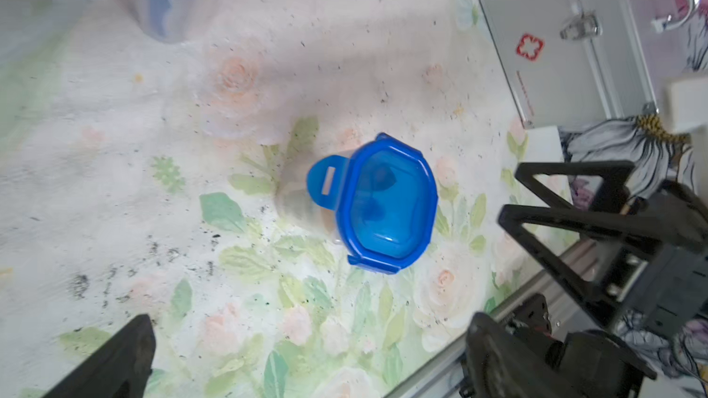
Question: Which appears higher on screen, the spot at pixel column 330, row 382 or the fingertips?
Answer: The fingertips are higher in the photo.

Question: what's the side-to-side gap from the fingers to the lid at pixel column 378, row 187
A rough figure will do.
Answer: Estimate: 5cm to the right.

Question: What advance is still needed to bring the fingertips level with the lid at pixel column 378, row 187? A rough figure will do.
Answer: 13cm along the approach axis.

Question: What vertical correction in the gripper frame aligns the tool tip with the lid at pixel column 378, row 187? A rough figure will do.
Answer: The gripper should go 3cm down.

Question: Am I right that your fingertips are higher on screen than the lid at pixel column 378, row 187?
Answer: No.

